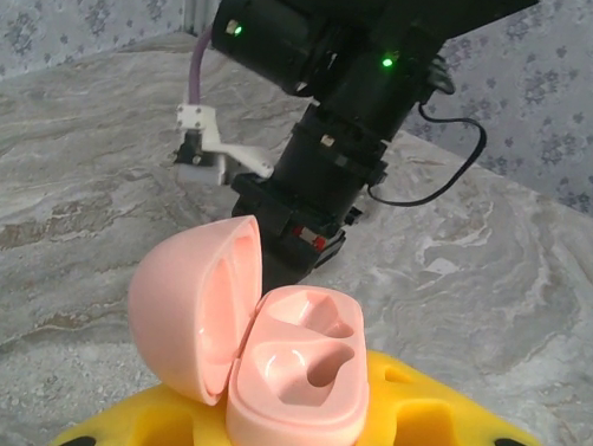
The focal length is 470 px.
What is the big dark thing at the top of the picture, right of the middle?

It is a black robot arm with small green lights on it.

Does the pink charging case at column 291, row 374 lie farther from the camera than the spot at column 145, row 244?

no

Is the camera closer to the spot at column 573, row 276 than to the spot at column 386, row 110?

no

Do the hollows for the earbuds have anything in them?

No, they're empty

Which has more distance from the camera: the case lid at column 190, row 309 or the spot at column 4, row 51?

The spot at column 4, row 51 is more distant.

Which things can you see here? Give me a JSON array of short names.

["earbud case", "robot arm", "yellow gripper", "black cable", "purple tube", "marbled surface", "floral wallpaper"]

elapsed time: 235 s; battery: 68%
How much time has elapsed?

235 s

